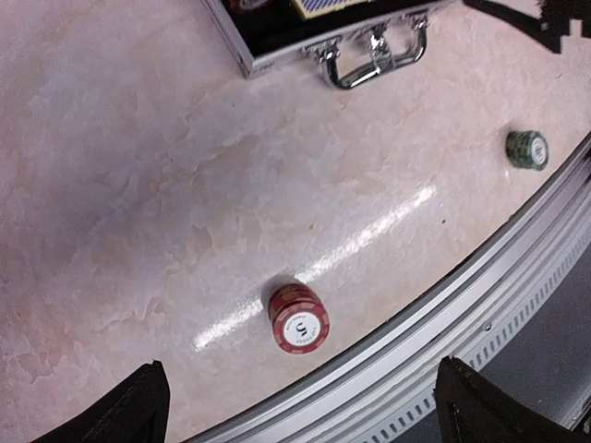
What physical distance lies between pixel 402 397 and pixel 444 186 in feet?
0.676

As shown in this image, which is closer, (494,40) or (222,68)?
(222,68)

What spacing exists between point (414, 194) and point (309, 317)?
0.134 metres

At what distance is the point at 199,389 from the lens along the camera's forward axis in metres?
0.236

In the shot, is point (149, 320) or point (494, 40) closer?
point (149, 320)

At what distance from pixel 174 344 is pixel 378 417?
0.204m

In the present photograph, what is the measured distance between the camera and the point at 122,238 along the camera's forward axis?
0.214 metres

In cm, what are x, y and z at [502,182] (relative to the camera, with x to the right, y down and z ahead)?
(21.1, -4.1, 28.7)

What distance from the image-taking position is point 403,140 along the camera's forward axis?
25.6 centimetres

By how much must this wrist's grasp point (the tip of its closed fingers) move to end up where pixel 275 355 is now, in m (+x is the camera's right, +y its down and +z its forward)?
(-0.018, 0.057, 0.154)

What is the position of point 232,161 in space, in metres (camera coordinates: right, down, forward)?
(-0.046, -0.043, 0.227)

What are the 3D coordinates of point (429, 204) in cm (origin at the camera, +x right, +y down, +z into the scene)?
(11.6, -1.5, 26.7)

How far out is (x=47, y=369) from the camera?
204 mm

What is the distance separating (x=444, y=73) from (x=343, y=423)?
34.1 cm

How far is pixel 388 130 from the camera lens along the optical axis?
25.2 cm

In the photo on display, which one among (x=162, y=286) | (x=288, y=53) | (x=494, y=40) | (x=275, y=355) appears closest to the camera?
(x=288, y=53)

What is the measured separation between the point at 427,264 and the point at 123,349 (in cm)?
26.5

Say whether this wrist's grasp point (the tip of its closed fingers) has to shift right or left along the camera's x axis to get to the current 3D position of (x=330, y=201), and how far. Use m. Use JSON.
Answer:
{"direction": "right", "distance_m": 0.024}

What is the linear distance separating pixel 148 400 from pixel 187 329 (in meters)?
0.157

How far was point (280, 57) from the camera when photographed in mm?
203

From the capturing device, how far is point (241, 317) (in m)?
0.239

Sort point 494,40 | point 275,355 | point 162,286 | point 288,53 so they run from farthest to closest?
point 494,40, point 275,355, point 162,286, point 288,53

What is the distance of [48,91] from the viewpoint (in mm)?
188

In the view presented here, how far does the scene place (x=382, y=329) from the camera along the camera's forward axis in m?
0.271

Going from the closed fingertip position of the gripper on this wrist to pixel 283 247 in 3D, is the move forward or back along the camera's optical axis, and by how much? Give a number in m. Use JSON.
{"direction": "forward", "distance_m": 0.148}

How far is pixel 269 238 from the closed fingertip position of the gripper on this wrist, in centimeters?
15.1
